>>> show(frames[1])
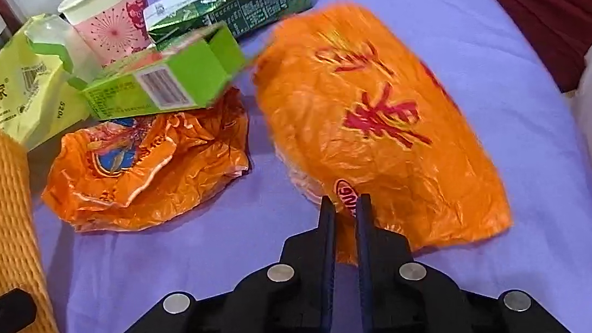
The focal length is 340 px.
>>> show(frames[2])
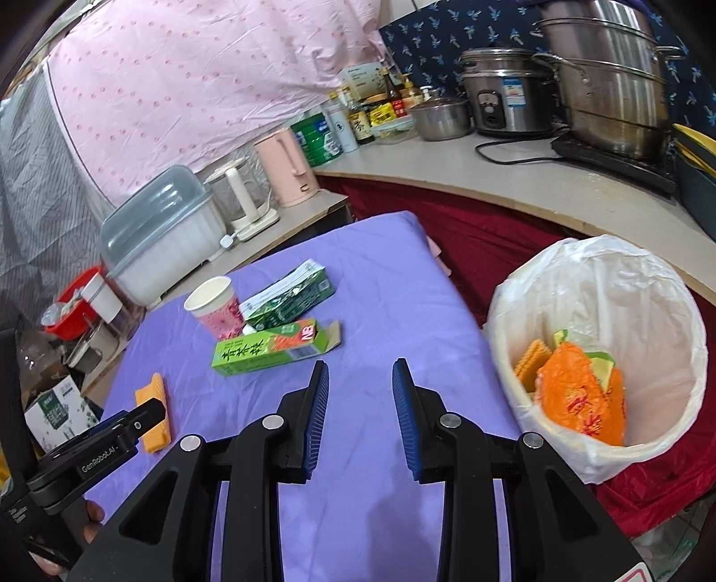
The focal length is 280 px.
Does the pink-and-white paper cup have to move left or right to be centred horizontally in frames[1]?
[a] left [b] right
[b] right
